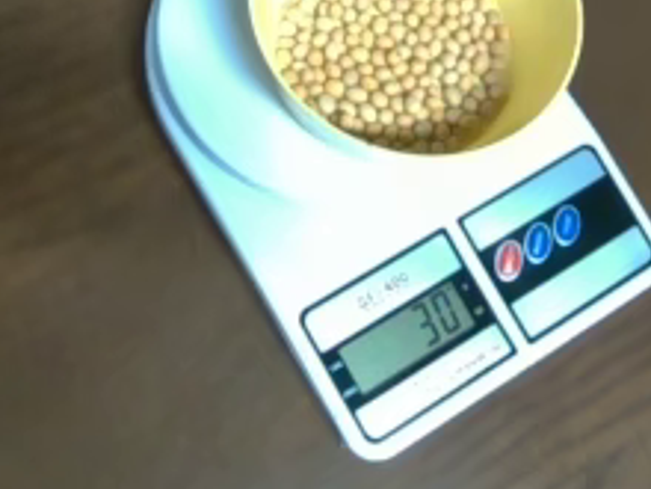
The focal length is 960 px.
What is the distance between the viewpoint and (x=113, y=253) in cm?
37.8

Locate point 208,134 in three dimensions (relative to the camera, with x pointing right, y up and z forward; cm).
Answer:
(-4.4, 4.2, 36.2)

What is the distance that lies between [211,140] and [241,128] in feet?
0.040

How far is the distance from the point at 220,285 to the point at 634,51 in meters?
0.215

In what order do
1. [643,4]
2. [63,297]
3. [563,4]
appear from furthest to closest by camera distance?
1. [643,4]
2. [63,297]
3. [563,4]

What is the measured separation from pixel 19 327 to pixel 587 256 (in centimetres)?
22.2

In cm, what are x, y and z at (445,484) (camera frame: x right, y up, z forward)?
(4.5, -9.0, 37.4)

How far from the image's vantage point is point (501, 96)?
0.368 meters

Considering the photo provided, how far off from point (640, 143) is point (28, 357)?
0.886ft

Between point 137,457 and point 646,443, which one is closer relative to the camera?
point 137,457

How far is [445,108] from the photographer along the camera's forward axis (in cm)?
36.2

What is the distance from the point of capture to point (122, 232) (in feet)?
1.250

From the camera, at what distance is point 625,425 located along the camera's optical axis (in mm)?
389

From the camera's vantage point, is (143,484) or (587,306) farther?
(587,306)

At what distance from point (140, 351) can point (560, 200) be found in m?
0.175

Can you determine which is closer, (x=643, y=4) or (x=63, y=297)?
(x=63, y=297)

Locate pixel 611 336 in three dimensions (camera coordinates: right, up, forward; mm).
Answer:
(115, -36, 397)

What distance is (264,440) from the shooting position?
36.9cm

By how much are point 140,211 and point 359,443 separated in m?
0.123

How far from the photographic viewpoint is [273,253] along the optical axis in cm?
36.5

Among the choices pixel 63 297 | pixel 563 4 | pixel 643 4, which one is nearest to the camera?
pixel 563 4

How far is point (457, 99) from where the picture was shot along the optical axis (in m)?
0.364

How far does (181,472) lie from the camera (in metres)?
0.362
